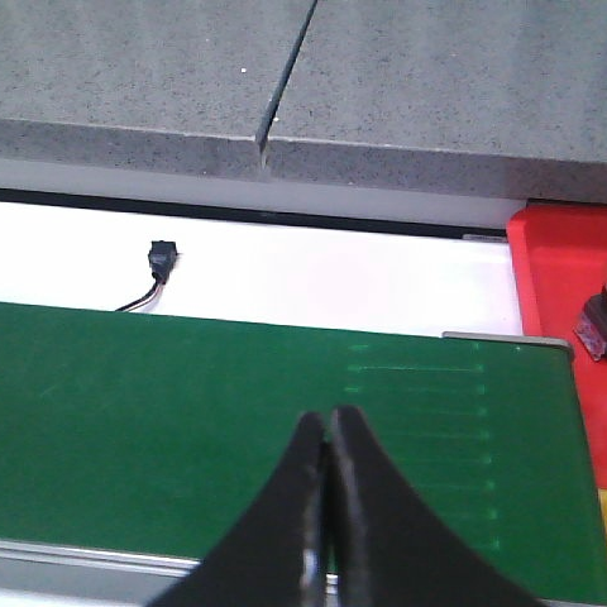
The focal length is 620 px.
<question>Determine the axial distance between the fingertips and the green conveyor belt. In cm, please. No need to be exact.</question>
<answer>19</answer>
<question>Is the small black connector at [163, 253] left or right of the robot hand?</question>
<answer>left</answer>
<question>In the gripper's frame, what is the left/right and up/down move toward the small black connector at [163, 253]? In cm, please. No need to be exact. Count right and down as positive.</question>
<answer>(-14, 8)</answer>
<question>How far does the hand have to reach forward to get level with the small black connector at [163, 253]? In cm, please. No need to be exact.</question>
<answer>39</answer>
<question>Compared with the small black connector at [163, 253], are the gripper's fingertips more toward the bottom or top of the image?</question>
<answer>bottom</answer>
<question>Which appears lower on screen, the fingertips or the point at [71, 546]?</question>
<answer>the point at [71, 546]</answer>
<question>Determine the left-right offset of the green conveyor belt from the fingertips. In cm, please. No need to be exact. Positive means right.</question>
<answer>-12</answer>
